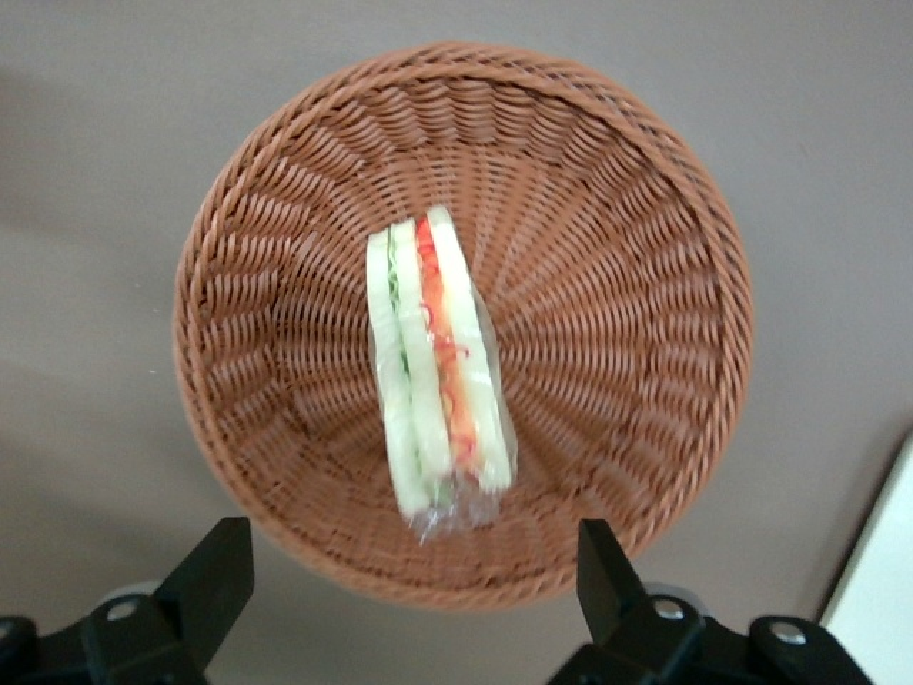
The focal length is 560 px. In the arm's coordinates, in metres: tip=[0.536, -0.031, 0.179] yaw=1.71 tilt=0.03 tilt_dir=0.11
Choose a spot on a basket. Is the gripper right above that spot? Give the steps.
Basket: at (642, 357)
Going straight down, the gripper lands at: (429, 450)
Offset right in the image ≈ 0.120 m
Offset up in the image ≈ 0.014 m
Image right, in the arm's axes = (cos(yaw), sin(yaw)) = (cos(1.71), sin(1.71)) = (-0.139, 0.990)
Image up, in the arm's axes = (-sin(yaw), cos(yaw)) = (-0.990, -0.139)
Move = offset right × image right + offset up × image up = 0.120 × (-0.139, 0.990) + 0.014 × (-0.990, -0.139) = (-0.031, 0.117) m
Target = tip + move = (0.536, -0.031) + (-0.031, 0.117) = (0.505, 0.086) m
Distance to move = √((-0.031)² + 0.117²) = 0.121 m
Lined up (within 0.02 m)? 0.121 ≥ 0.02, so no
